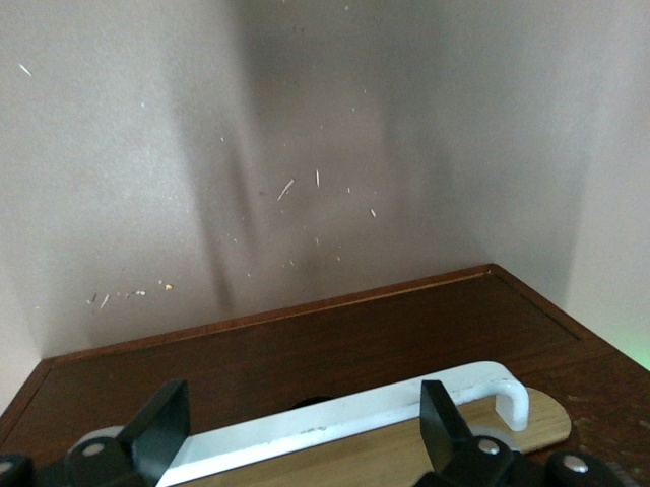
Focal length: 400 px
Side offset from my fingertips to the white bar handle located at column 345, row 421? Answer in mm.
17 mm right.
